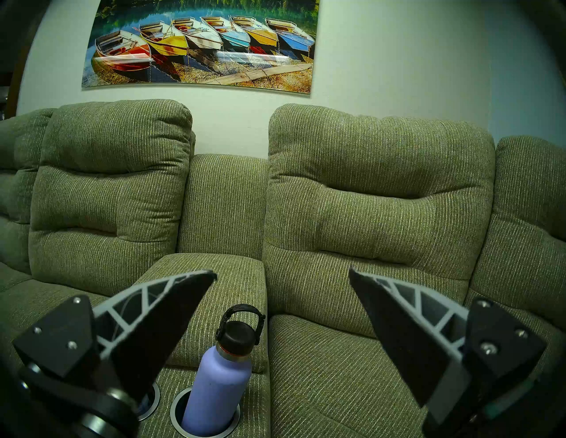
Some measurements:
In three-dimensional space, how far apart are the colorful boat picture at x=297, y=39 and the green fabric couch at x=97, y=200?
41.7 inches
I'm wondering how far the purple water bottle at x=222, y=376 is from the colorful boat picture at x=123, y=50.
54.8 inches
